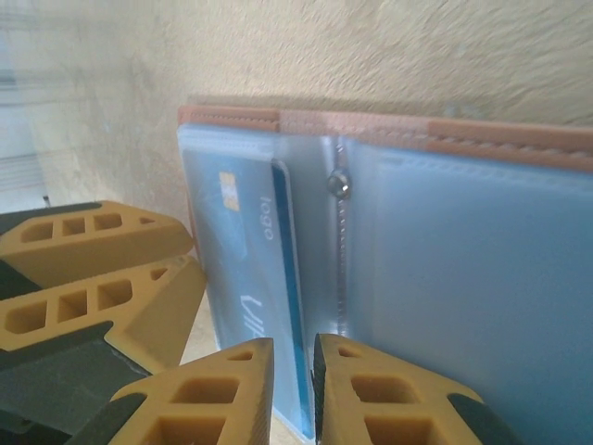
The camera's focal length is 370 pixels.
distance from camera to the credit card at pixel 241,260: 4.4 in
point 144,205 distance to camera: 8.3 in
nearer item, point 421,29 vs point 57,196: Point 421,29
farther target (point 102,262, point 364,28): Point 102,262
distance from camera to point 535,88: 2.2 in
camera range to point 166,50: 5.5 in
